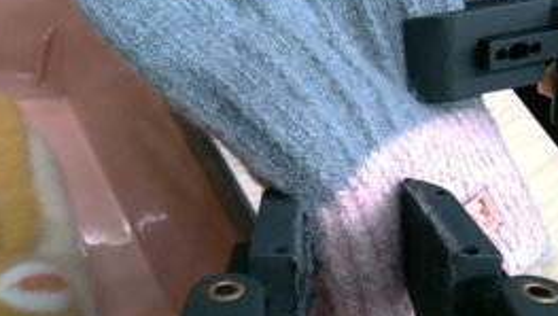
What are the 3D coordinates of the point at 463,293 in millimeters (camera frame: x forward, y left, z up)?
(62, -26, -19)

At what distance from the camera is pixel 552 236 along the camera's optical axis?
443 mm

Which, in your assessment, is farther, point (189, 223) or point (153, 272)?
point (153, 272)

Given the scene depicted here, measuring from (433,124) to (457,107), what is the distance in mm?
12

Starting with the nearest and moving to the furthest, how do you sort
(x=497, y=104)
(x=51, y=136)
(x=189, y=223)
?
(x=189, y=223) < (x=51, y=136) < (x=497, y=104)

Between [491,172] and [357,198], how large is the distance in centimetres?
4.6

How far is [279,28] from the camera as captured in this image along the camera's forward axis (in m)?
0.12

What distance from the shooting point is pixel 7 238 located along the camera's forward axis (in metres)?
0.18

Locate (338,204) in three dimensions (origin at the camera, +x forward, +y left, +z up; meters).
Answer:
(0.104, -0.014, -0.011)

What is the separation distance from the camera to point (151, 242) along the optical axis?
0.24m

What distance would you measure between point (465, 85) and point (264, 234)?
0.255ft

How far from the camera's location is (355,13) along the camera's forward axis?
0.432 ft

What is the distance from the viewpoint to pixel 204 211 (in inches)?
7.63

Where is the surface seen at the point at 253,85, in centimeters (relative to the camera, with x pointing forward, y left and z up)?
(11.5, 0.6, 1.8)

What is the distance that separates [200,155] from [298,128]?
3.40 inches

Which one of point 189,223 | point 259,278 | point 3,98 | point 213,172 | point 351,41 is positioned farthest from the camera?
point 3,98

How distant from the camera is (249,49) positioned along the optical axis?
0.12 m

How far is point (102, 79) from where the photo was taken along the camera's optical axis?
23.6cm

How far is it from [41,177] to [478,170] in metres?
0.18

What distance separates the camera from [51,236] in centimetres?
19.1

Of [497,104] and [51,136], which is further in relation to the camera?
[497,104]

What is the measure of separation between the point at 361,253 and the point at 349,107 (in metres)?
0.04

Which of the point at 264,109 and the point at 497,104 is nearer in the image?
the point at 264,109
